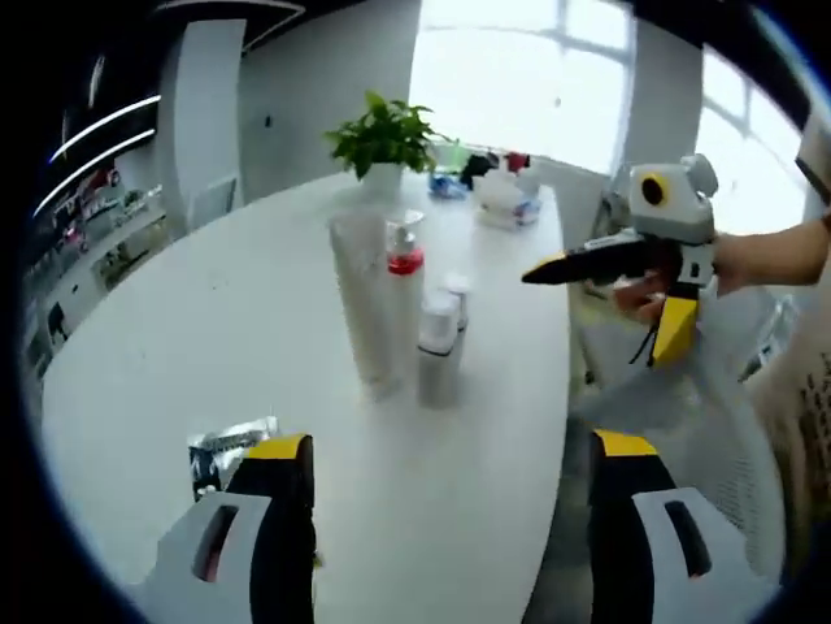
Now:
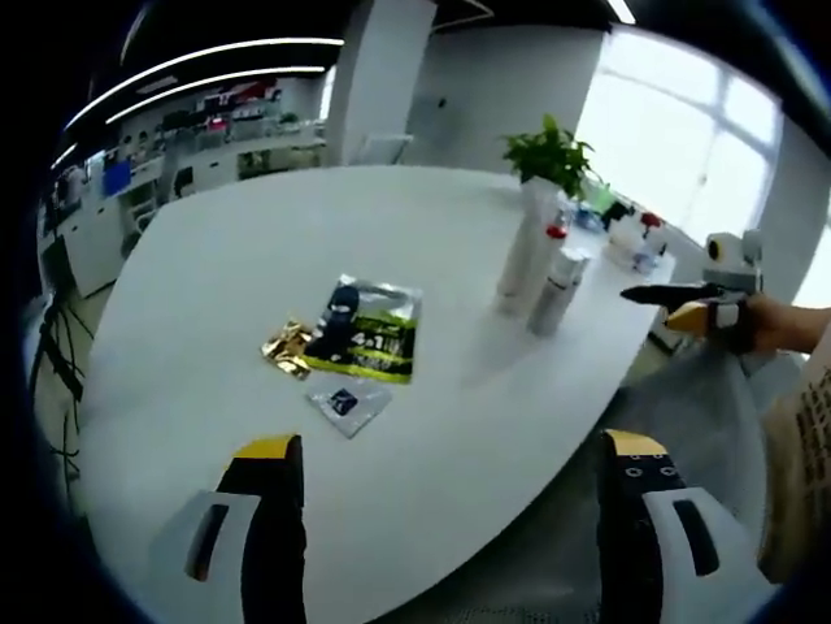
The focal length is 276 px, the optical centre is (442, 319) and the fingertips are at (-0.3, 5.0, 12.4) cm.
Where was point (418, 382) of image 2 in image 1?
[329, 560]
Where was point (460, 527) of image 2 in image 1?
out of view
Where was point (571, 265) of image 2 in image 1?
[445, 322]
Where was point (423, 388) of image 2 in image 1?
[336, 558]
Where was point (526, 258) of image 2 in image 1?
[376, 326]
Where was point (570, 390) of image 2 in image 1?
[511, 468]
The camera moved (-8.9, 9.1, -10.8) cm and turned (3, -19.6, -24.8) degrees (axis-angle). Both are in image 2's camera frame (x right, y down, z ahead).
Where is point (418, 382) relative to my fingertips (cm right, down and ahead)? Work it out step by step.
In image 1: (329, 560)
Lens distortion: too large to triangulate
Depth ~ 27.2 cm
Right of the camera ~ -2.4 cm
Down from the camera ~ 6.4 cm
Offset = (right, down, depth) - fingertips = (-2.4, 6.4, 27.2) - (-0.3, 5.0, 12.4) = (-2.1, 1.4, 14.8) cm
Between the fingers? no
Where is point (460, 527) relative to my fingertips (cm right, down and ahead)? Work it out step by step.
In image 1: out of view, so can't triangulate
Depth ~ 16.9 cm
Right of the camera ~ 1.4 cm
Down from the camera ~ 16.1 cm
Offset = (right, down, depth) - fingertips = (1.4, 16.1, 16.9) - (-0.3, 5.0, 12.4) = (1.7, 11.1, 4.5) cm
Between the fingers? no
